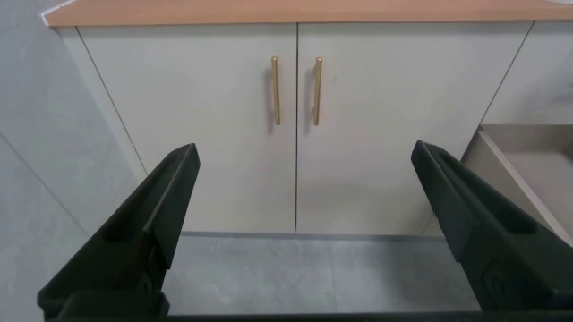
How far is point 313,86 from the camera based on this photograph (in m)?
0.58

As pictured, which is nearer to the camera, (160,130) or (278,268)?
(160,130)

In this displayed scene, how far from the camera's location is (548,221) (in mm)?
459

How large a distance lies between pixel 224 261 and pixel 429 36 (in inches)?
34.30

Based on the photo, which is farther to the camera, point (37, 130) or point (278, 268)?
point (278, 268)

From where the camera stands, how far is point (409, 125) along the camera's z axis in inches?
25.07

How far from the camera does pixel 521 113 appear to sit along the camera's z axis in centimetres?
60.5

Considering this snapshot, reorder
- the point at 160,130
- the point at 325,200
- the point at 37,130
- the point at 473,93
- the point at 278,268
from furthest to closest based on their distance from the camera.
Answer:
the point at 278,268, the point at 325,200, the point at 160,130, the point at 473,93, the point at 37,130

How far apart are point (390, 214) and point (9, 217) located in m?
0.85

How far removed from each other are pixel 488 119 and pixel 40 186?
88.5 cm

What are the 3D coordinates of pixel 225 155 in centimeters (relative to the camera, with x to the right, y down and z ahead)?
(-14.8, -2.8, 72.0)

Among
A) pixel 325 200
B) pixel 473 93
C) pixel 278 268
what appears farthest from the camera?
pixel 278 268

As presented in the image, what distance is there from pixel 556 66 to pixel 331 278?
77.6 cm

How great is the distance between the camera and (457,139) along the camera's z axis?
656 mm

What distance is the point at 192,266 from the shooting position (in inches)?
38.56

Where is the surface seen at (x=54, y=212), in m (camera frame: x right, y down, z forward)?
(-0.425, 0.085, 0.527)

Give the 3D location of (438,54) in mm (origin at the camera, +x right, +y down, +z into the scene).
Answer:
(279, -205, 522)

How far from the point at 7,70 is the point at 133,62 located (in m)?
0.19

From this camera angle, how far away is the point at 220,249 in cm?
102.0

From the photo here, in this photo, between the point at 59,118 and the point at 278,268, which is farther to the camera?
the point at 278,268

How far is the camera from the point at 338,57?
536 millimetres

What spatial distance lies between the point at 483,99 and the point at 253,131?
486mm

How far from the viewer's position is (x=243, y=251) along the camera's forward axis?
3.325 feet
